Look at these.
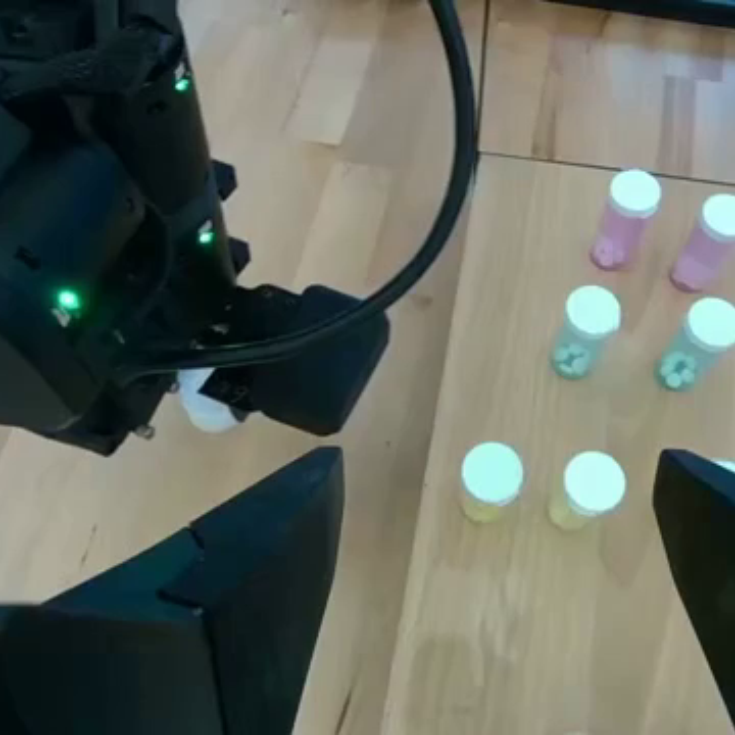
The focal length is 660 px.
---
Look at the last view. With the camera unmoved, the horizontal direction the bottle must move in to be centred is left.
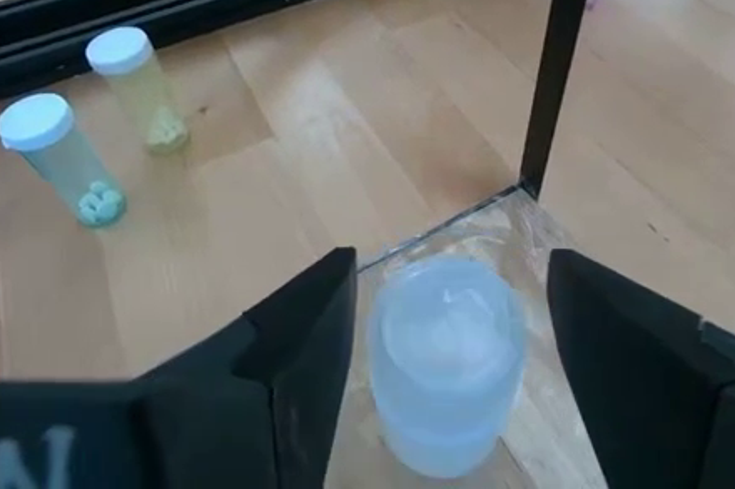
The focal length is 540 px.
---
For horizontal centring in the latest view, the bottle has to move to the right.
